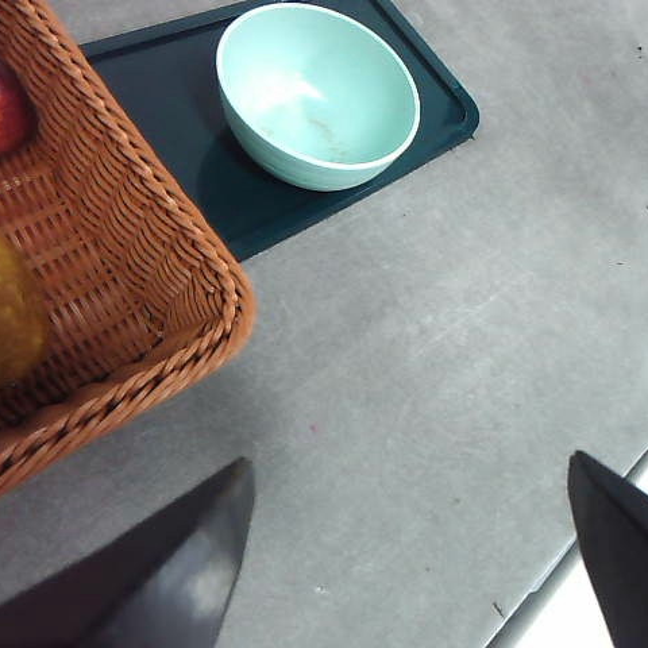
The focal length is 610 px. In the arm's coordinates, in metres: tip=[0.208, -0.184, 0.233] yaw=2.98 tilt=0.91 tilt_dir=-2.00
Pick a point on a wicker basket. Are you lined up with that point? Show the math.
Wicker basket: at (92, 269)
Going straight down, the gripper lands at: (276, 588)
Gap right in the picture ≈ -0.112 m
Gap up in the picture ≈ 0.147 m
Picture right, in the arm's axes = (cos(yaw), sin(yaw)) = (cos(2.98), sin(2.98)) = (-0.987, 0.161)
Picture up, in the arm's axes = (-sin(yaw), cos(yaw)) = (-0.161, -0.987)
Move = gap right × picture right + gap up × picture up = -0.112 × (-0.987, 0.161) + 0.147 × (-0.161, -0.987) = (0.087, -0.163) m
Target = tip + move = (0.208, -0.184) + (0.087, -0.163) = (0.295, -0.347) m
Length of the move = √(0.087² + (-0.163)²) = 0.185 m
Lined up (within 0.02 m)? 0.185 ≥ 0.02, so no
